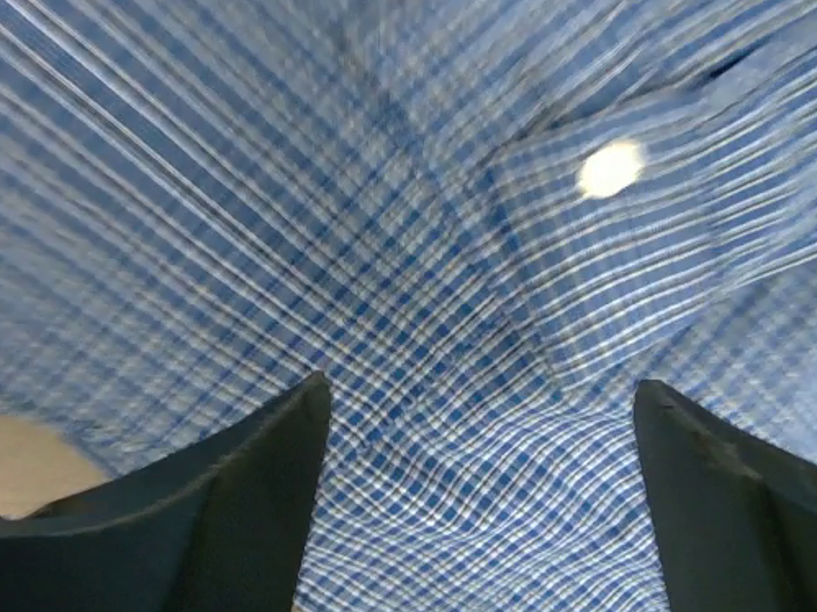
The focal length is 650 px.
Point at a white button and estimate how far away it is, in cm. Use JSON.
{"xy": [611, 167], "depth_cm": 16.3}
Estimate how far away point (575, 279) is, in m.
0.181
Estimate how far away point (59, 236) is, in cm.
15.1
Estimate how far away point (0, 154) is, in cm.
14.1
